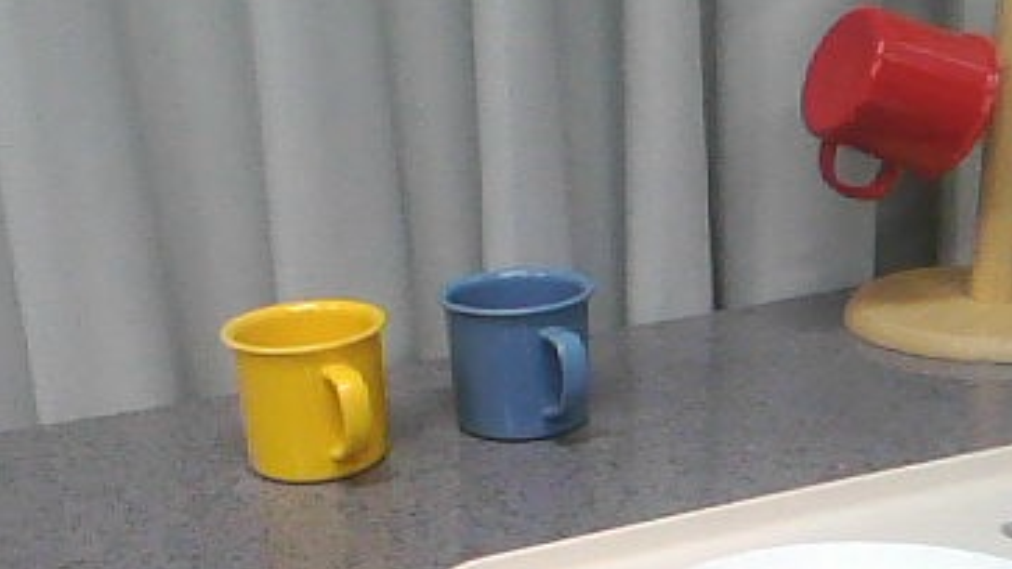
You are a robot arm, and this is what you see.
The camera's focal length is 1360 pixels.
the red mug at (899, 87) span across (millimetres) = 93
